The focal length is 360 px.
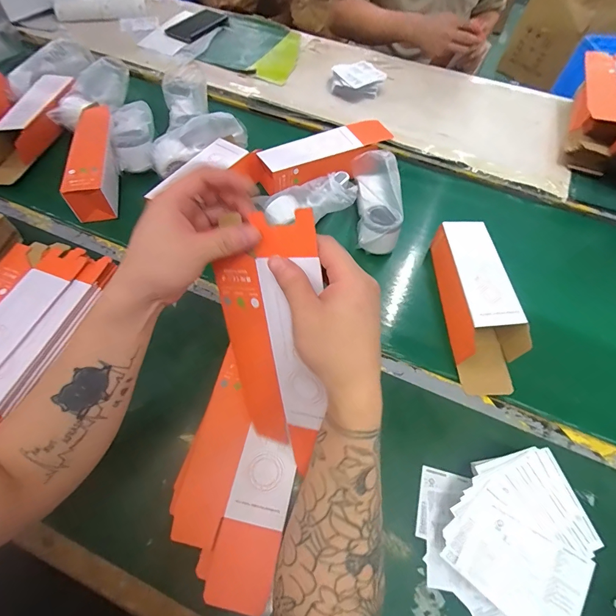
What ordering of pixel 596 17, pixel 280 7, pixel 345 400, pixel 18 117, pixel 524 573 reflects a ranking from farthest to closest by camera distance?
pixel 596 17 > pixel 280 7 > pixel 18 117 > pixel 524 573 > pixel 345 400

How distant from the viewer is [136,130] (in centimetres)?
58.9

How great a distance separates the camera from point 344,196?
550mm

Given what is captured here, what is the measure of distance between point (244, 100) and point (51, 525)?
74.0 centimetres

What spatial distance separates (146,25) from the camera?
0.840 m

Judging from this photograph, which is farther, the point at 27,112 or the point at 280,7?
the point at 280,7

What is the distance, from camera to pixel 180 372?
0.454 meters

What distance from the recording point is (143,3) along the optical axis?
85.1cm

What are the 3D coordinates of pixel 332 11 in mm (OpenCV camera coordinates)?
(59, -719, 878)

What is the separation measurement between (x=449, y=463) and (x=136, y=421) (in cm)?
36.9

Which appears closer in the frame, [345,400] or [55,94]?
[345,400]

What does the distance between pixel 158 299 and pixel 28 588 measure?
0.348 meters

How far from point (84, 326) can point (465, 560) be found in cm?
40.0

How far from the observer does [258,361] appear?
35.6 cm

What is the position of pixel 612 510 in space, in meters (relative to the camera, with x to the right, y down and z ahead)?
(0.332, 0.220, 0.394)

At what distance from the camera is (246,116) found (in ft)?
2.412

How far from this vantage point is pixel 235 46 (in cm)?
85.3

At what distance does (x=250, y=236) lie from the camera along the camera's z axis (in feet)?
0.966

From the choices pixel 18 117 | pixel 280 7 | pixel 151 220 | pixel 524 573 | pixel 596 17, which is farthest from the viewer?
pixel 596 17

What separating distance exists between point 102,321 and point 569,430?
52.3 centimetres

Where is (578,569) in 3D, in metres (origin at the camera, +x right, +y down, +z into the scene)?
(0.238, 0.230, 0.317)

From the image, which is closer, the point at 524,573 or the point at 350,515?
the point at 350,515

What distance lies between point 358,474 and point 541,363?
458 mm
